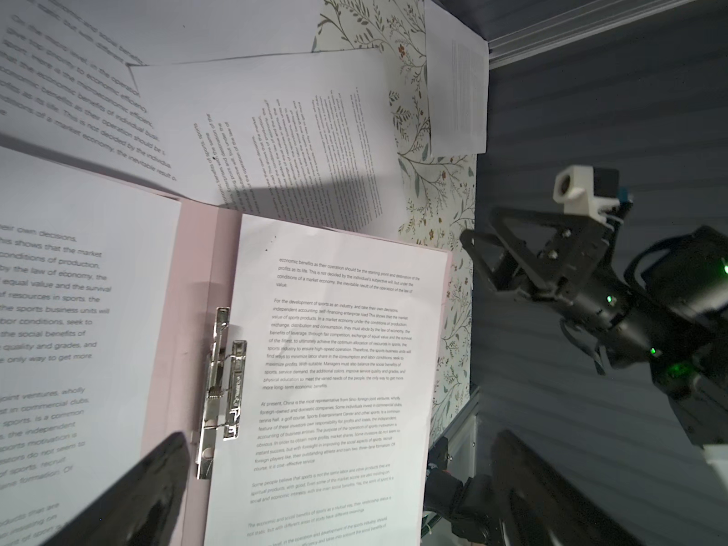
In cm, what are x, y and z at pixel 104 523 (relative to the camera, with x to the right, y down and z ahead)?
(-5.3, 4.8, 5.8)

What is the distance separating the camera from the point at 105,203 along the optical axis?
177 millimetres

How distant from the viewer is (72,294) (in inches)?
6.58

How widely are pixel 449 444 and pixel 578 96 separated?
2.308ft

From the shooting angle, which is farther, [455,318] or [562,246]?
[455,318]

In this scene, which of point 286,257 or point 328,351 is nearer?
point 286,257

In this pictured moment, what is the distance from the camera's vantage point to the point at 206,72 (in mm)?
220

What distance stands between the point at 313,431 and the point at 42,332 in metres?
0.205

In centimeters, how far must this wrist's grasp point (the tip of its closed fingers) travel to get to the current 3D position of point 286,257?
17.8

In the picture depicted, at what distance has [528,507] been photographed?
0.082 meters

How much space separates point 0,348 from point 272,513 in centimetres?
22.4

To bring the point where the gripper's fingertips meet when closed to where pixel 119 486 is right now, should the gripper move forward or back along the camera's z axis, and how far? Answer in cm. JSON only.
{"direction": "back", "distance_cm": 2.7}

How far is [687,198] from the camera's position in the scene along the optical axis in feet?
1.836

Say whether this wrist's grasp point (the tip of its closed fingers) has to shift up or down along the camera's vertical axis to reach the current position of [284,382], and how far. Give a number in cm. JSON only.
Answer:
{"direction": "down", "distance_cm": 3.7}

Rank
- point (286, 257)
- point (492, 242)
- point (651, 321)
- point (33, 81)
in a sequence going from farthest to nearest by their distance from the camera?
point (492, 242)
point (651, 321)
point (286, 257)
point (33, 81)

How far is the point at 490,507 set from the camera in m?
0.483

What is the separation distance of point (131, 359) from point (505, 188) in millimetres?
747

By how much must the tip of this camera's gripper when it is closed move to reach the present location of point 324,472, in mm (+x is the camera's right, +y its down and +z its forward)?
(-29, 121, 186)

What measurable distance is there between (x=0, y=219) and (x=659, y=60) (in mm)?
857

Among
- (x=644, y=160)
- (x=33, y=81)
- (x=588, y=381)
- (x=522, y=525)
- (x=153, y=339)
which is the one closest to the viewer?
(x=522, y=525)

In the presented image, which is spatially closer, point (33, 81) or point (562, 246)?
point (33, 81)

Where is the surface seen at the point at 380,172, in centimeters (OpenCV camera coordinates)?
(1.9, -12.2, 40.4)

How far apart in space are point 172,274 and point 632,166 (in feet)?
2.464

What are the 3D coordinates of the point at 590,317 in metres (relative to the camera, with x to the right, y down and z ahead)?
(0.220, 0.041, 0.319)

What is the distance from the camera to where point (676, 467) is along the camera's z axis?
0.611 meters

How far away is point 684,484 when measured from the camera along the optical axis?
2.001 ft

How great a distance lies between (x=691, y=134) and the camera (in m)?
0.548
